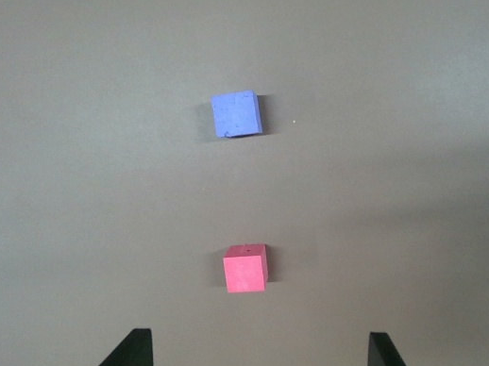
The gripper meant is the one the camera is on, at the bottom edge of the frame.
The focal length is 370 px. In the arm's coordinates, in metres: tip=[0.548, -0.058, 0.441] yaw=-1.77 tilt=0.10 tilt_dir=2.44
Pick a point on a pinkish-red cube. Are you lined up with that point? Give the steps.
Pinkish-red cube: at (245, 268)
Going straight down, the gripper lands at: (290, 205)
Offset right in the picture ≈ -0.070 m
Offset up in the picture ≈ -0.090 m
Picture right, in the arm's axes = (cos(yaw), sin(yaw)) = (cos(-1.77), sin(-1.77)) = (-0.198, -0.980)
Picture up, in the arm's axes = (-sin(yaw), cos(yaw)) = (0.980, -0.198)
Move = offset right × picture right + offset up × picture up = -0.070 × (-0.198, -0.980) + (-0.090) × (0.980, -0.198) = (-0.074, 0.086) m
Goal = tip + move = (0.548, -0.058) + (-0.074, 0.086) = (0.474, 0.028) m
Distance to move = √((-0.074)² + 0.086²) = 0.113 m
Lined up (within 0.02 m)? 0.113 ≥ 0.02, so no
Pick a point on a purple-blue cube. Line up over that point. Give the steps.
Purple-blue cube: at (236, 113)
Going straight down, the gripper lands at: (290, 205)
Offset right in the picture ≈ -0.073 m
Offset up in the picture ≈ 0.143 m
Picture right, in the arm's axes = (cos(yaw), sin(yaw)) = (cos(-1.77), sin(-1.77)) = (-0.198, -0.980)
Picture up, in the arm's axes = (-sin(yaw), cos(yaw)) = (0.980, -0.198)
Move = offset right × picture right + offset up × picture up = -0.073 × (-0.198, -0.980) + 0.143 × (0.980, -0.198) = (0.155, 0.043) m
Goal = tip + move = (0.548, -0.058) + (0.155, 0.043) = (0.703, -0.015) m
Distance to move = √(0.155² + 0.043²) = 0.161 m
Lined up before the move (within 0.02 m)? 0.161 ≥ 0.02, so no
